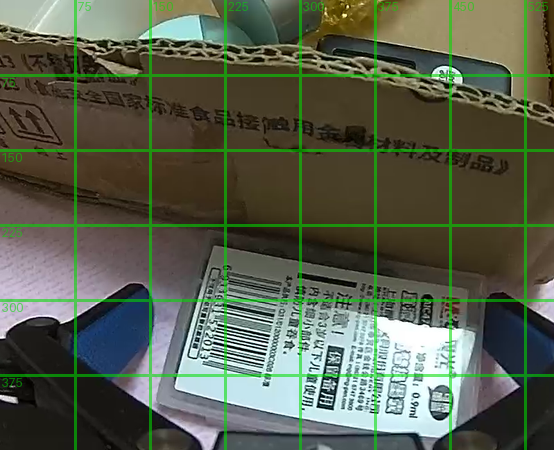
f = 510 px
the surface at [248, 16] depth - 15.1 cm
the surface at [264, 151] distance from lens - 11.6 cm
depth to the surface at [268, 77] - 9.3 cm
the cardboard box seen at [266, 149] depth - 11.5 cm
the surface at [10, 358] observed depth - 8.4 cm
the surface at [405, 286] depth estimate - 14.4 cm
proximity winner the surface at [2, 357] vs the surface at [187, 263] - The surface at [2, 357]
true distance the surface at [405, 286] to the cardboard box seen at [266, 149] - 6.0 cm
